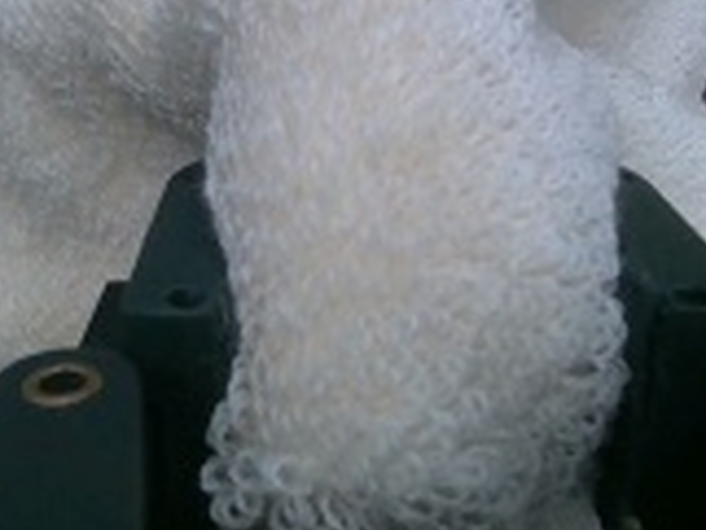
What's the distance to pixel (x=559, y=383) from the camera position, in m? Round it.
0.08 m

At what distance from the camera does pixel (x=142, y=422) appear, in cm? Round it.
7 cm

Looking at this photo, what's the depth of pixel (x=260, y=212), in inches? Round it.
3 in

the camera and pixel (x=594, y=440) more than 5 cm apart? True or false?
True

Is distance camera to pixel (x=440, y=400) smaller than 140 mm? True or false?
True

